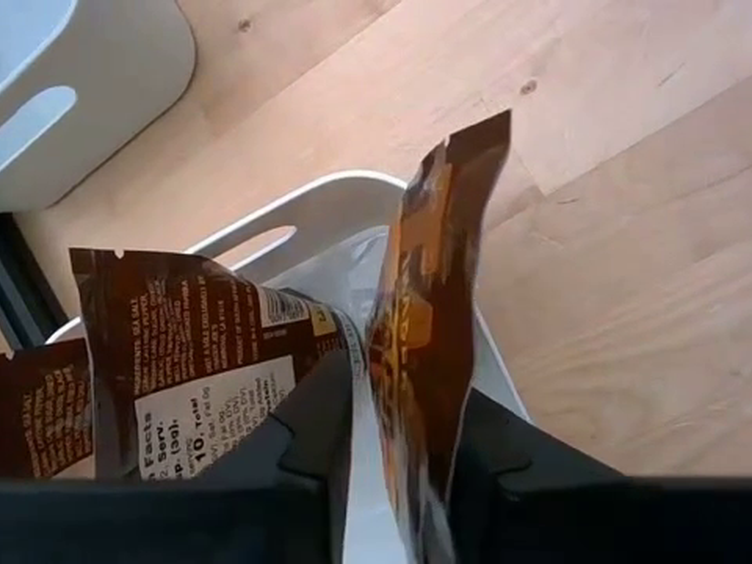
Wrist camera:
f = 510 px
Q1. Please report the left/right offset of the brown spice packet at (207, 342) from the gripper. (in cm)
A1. left by 3.9 cm

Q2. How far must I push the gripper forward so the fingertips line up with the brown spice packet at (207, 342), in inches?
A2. about 1.0 in

